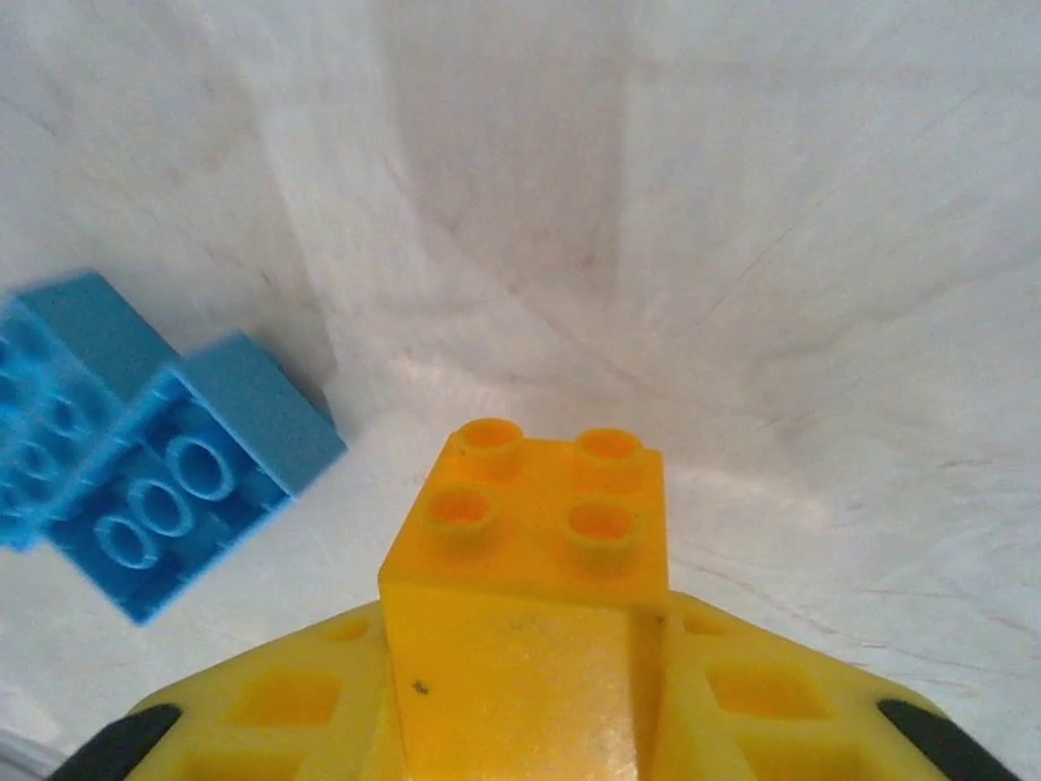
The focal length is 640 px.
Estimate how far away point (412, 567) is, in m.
0.069
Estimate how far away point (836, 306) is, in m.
0.097
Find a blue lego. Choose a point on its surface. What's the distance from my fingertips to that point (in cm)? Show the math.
Where the fingertips would meet: at (523, 633), depth ≈ 9.3 cm
Blue lego: at (222, 443), depth ≈ 11.4 cm
Forward = object depth − fingertip depth = 11.4 − 9.3 = 2.1 cm
Right of the fingertips ≈ -5.4 cm
Down from the fingertips ≈ -2.6 cm
Total distance = √(forward² + right² + down²) = √(2.1² + (-5.4)² + (-2.6)²) = 6.4 cm
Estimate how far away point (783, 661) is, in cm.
6.9
